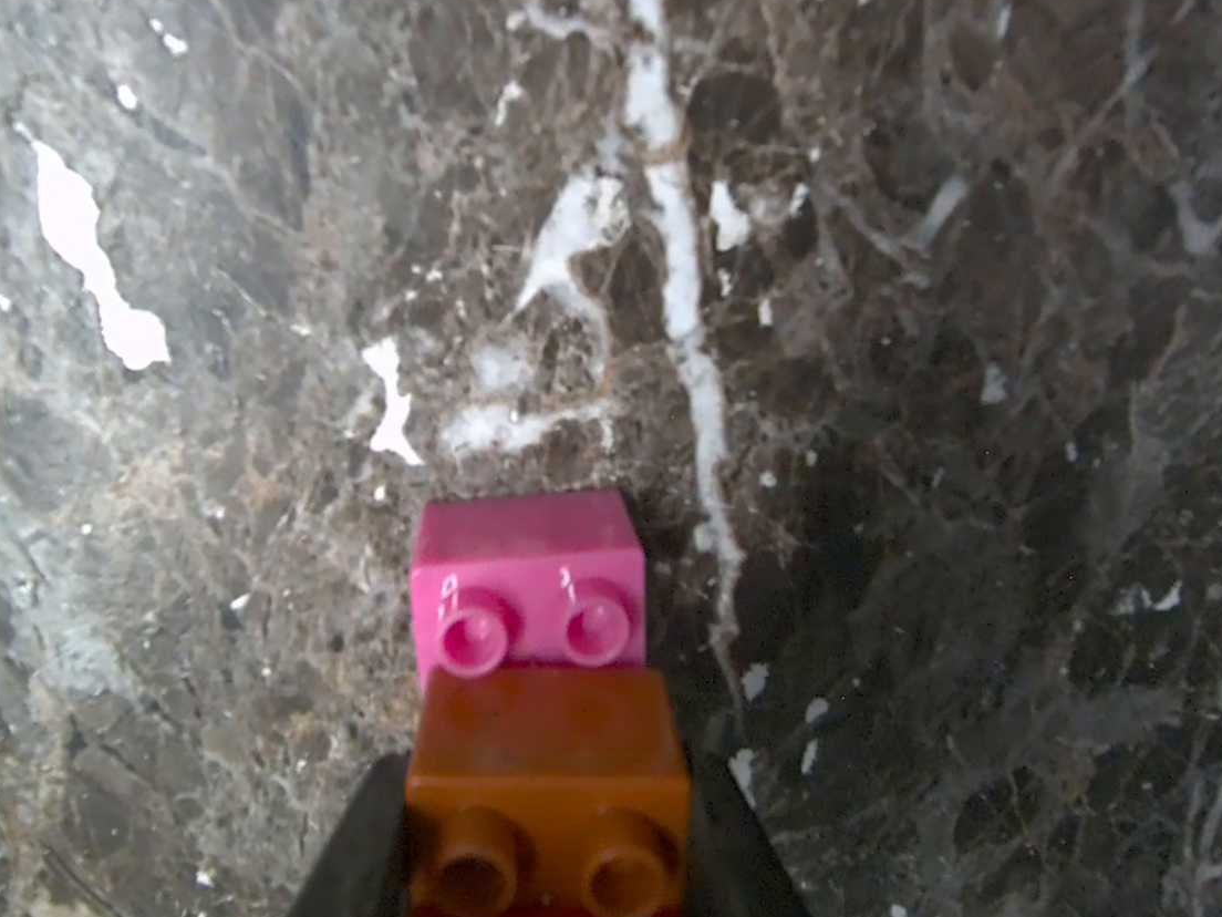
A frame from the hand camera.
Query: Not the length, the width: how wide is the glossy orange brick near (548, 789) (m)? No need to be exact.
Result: That'd be about 0.03 m.
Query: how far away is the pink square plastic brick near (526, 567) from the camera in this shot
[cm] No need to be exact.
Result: It's 10 cm away.
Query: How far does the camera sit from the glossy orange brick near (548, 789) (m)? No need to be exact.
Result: Close to 0.08 m.
